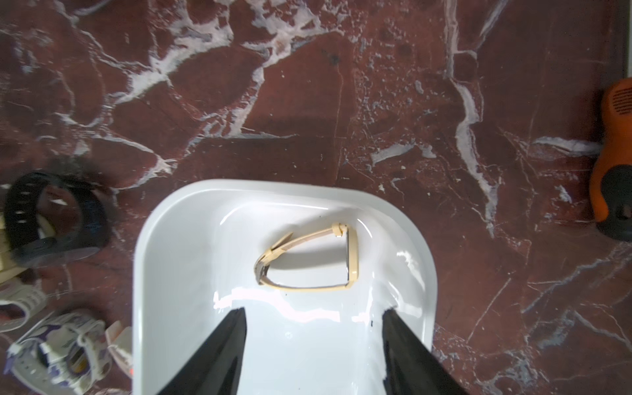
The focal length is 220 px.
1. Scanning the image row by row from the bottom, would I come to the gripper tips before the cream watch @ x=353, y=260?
Yes.
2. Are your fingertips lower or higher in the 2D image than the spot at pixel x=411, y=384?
Higher.
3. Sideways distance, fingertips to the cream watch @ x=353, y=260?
Right 0.028 meters.
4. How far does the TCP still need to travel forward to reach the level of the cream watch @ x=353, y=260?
0.051 meters.
